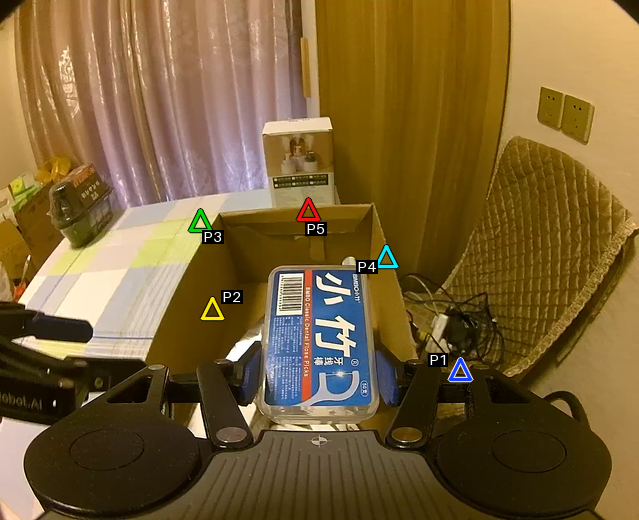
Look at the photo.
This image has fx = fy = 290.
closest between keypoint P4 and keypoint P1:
keypoint P4
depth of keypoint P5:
38 cm
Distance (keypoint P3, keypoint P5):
36 cm
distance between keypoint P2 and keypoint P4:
22 cm
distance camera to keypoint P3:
63 cm
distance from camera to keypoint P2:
36 cm
